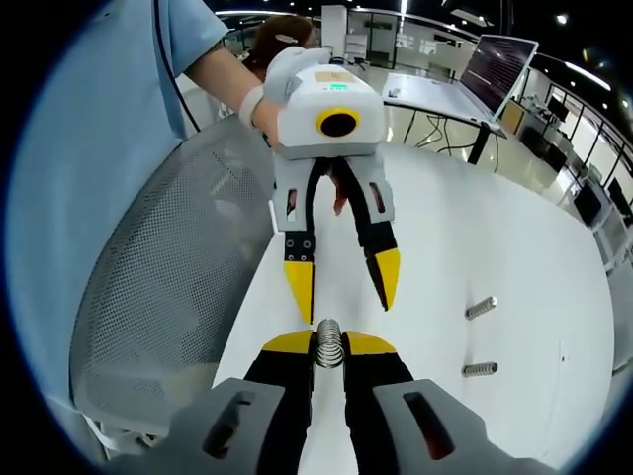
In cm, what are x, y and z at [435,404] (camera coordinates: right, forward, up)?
(3.4, 4.3, -4.9)

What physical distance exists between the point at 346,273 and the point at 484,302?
18.3 centimetres

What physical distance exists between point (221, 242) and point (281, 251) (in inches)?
3.37

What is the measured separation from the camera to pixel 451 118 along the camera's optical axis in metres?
0.31

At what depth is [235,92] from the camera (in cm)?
18.3

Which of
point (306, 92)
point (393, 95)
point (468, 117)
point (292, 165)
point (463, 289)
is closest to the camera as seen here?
point (306, 92)

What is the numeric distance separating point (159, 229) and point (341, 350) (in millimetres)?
223

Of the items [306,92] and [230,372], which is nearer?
[306,92]

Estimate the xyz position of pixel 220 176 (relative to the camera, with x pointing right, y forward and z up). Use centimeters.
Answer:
(-14.2, 24.9, 8.9)

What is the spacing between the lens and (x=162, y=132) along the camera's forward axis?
0.15 m

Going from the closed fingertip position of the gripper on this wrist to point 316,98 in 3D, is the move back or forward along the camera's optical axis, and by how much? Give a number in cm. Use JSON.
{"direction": "back", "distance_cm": 2.8}

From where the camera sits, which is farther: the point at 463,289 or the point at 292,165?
the point at 463,289

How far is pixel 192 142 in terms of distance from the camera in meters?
0.20

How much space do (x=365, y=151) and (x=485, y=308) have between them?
222 mm

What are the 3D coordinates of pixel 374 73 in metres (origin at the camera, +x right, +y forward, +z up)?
(1.005, 3.174, 3.444)

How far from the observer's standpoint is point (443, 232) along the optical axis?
304mm

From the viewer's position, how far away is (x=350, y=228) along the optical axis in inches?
12.21

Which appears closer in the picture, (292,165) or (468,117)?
(292,165)

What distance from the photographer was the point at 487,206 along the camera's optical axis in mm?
342

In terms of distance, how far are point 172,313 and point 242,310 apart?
0.301 feet

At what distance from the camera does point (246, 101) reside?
0.587ft

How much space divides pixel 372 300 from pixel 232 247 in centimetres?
20.0

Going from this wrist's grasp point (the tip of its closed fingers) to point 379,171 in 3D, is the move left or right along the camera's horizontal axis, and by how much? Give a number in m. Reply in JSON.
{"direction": "right", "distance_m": 0.040}

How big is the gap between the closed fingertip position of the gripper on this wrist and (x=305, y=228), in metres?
0.08

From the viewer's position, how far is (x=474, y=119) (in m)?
0.28

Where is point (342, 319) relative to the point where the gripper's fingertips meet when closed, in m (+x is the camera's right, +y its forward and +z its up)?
(0.017, 0.109, -0.029)

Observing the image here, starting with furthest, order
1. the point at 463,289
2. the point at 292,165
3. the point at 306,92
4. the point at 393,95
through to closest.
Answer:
the point at 393,95 → the point at 463,289 → the point at 292,165 → the point at 306,92
